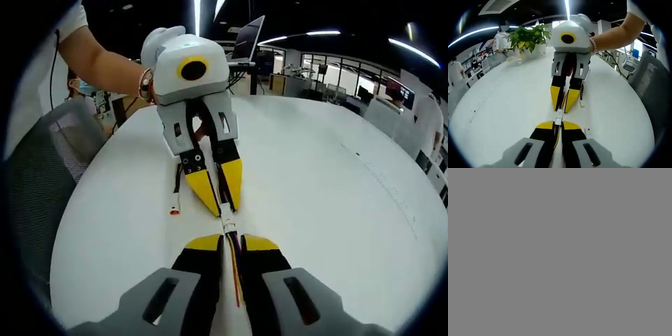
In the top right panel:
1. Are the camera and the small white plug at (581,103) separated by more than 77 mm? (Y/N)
Y
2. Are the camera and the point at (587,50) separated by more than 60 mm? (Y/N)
Y
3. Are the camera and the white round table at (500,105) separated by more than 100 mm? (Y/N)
Y
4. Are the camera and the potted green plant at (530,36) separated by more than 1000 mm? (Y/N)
N
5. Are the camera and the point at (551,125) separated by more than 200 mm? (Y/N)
N
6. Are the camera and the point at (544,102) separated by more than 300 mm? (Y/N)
N
